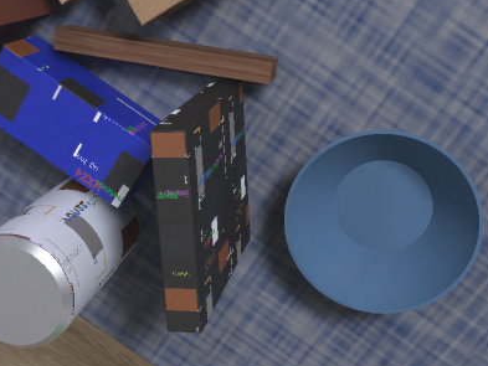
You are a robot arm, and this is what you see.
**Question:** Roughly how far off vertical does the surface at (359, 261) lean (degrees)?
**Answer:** 38 degrees

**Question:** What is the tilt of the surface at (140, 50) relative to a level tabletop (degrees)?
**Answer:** 1 degree

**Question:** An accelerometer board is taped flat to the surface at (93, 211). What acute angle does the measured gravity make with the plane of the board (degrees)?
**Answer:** 0 degrees

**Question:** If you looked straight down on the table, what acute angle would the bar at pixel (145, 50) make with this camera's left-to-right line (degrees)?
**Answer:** 8 degrees

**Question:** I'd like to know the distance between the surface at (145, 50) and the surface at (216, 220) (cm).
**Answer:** 11.6 cm

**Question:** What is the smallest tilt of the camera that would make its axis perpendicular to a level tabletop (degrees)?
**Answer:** 20 degrees

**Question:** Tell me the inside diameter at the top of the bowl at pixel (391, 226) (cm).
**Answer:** 10.6 cm

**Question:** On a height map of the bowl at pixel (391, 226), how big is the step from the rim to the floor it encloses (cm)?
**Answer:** 3.3 cm

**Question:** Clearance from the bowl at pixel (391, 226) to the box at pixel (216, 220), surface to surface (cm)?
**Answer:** 2.8 cm

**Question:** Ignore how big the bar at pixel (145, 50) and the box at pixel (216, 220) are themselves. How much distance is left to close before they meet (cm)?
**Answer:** 0.4 cm

